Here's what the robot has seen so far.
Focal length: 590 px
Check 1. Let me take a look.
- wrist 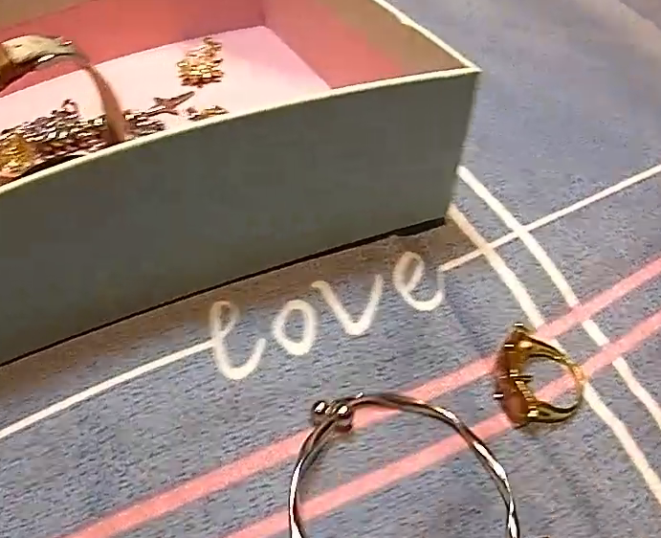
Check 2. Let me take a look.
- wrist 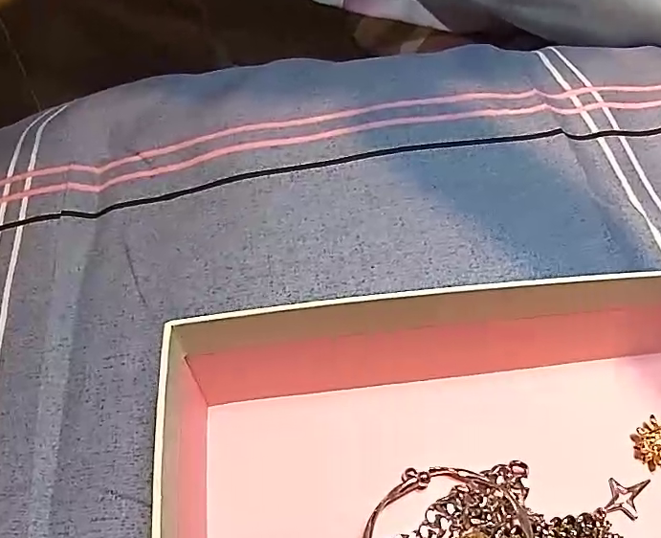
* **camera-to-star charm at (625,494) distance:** 16.7 centimeters.
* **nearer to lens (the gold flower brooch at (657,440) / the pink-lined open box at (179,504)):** The pink-lined open box.
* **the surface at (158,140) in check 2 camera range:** 30.3 centimeters.
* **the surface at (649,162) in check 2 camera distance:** 26.9 centimeters.
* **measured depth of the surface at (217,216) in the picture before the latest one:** 13.4 centimeters.
